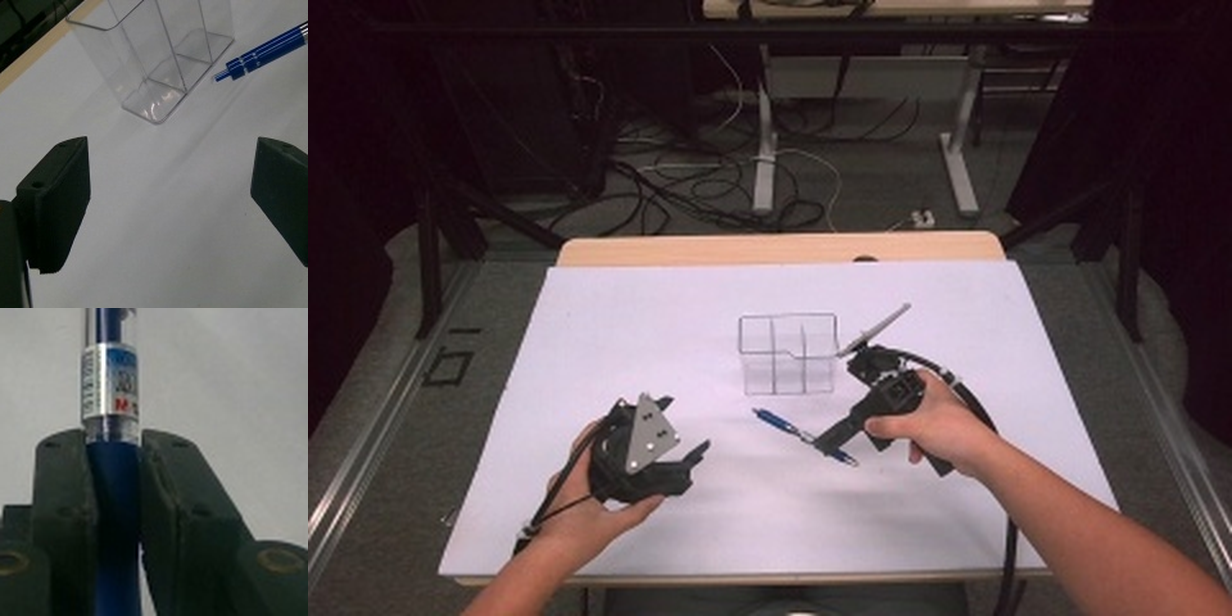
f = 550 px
distance camera to the blue pen located at <112, 332>: 4 in
pixel <268, 458> vs pixel <117, 604> depth delta: 3 in
depth reading for pixel <34, 561>: 3 in
farthest of pixel <225, 498> and pixel <256, 445>: pixel <256, 445>
pixel <13, 337> camera distance: 9 in
pixel <127, 468> camera range: 4 in
spatial distance pixel <34, 561> to the blue pen located at <112, 332>: 2 in
measured distance pixel <13, 337> to pixel <117, 604>: 7 in
